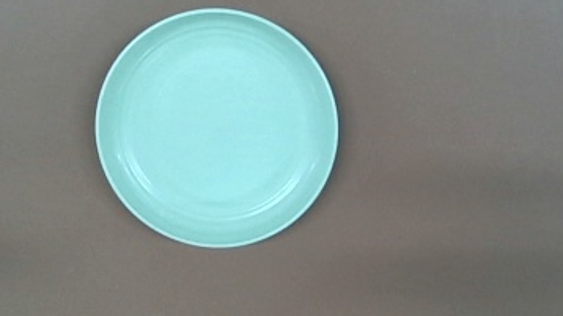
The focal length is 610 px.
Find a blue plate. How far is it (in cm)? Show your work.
Position in the image: (216, 113)
Edge pixels: (96, 128), (337, 128)
Size in pixels = 337 - 96 = 241 px
Physical size ≈ 19.7 cm
Distance = focal length * physical size / size in pixels = 610 * 19.7 / 241 = 49.9 cm
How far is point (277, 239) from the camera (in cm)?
54.6
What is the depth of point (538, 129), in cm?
52.1
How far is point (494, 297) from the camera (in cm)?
56.0
